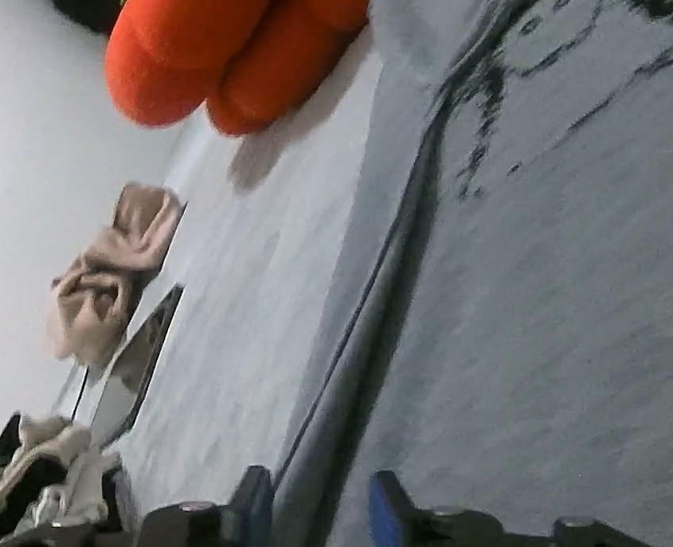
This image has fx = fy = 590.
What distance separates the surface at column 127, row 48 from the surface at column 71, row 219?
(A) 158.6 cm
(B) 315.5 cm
A
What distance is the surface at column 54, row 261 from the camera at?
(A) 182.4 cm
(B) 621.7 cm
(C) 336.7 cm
A
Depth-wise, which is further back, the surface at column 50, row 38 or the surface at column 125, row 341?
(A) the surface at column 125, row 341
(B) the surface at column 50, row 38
B
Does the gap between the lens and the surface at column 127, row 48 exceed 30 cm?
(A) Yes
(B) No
A
